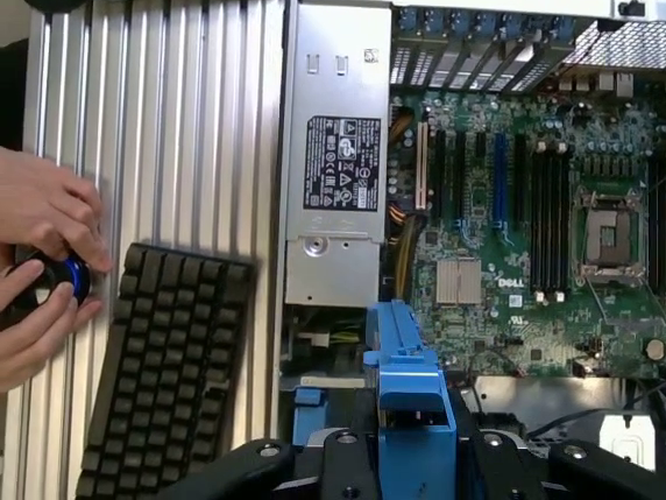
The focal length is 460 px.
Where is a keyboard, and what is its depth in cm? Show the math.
Location: (163, 372)
Endpoints: (102, 369), (228, 393)
Size in pixels = sqrt((228 - 102)^2 + (393 - 369)^2) = 128 px
Real size ≈ 12.0 cm
Depth = focal length * real size / size in pixels = 460 * 12.0 / 128 = 43.1 cm
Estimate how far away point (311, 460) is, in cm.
9.7
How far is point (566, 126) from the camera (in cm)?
47.4
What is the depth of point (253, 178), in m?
0.48
